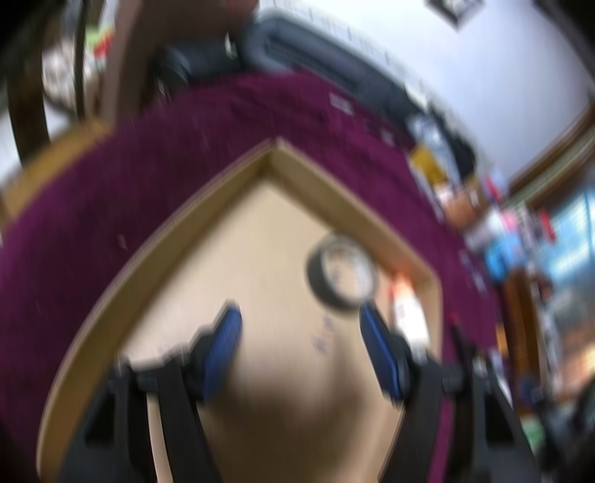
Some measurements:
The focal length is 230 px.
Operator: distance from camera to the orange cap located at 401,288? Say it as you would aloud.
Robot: nineteen centimetres
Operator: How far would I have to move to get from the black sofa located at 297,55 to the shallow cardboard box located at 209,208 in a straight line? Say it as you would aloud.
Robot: one hundred thirty-four centimetres
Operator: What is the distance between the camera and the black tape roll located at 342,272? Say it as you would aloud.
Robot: seventeen centimetres
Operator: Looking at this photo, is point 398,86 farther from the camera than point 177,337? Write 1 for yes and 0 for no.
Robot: 1
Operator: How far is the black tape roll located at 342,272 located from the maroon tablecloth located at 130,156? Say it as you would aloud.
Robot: eighteen centimetres
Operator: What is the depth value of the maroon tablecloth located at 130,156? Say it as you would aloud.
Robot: twelve centimetres
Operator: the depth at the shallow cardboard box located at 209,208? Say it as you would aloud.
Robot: twelve centimetres
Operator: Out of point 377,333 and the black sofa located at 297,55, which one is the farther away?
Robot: the black sofa located at 297,55
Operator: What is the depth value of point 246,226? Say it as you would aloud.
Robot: fifteen centimetres
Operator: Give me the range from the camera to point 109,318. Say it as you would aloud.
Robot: seven centimetres
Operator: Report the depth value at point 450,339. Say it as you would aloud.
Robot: twenty-three centimetres
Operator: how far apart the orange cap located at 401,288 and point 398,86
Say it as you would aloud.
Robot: one hundred thirty-seven centimetres
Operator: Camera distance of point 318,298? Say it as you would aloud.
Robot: fifteen centimetres
